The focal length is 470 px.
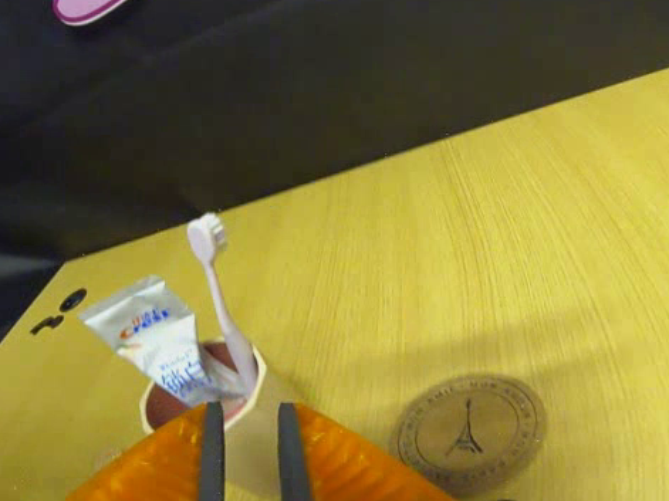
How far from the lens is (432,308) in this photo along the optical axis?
323 mm

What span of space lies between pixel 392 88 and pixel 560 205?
21.8 cm

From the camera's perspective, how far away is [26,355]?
47.2cm

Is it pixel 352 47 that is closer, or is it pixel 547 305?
pixel 547 305

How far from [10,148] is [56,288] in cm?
26.7

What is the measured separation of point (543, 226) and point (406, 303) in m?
0.128

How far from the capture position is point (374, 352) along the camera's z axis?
12.31 inches

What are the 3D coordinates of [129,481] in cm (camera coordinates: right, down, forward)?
(-4.6, 6.8, 9.2)

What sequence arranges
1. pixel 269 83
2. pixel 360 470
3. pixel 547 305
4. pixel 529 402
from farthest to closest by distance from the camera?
pixel 269 83, pixel 547 305, pixel 529 402, pixel 360 470

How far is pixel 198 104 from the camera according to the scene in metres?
0.442

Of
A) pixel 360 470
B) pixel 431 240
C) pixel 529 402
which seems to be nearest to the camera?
pixel 360 470

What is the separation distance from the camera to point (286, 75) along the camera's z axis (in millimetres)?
426

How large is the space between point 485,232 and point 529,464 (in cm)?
21.6

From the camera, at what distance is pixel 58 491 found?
0.280 metres

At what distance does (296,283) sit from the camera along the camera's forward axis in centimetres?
41.1

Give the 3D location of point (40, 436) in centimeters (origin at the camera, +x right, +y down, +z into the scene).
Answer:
(-26.1, 21.2, 33.4)

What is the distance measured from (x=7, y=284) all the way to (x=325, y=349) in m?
0.622

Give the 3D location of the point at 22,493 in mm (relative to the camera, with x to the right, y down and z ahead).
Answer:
(-255, 262, 282)

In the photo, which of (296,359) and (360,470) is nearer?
(360,470)

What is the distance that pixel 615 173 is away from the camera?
336mm

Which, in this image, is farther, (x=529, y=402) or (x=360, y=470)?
(x=529, y=402)

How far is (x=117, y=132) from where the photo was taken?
458mm

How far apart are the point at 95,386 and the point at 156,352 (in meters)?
0.244
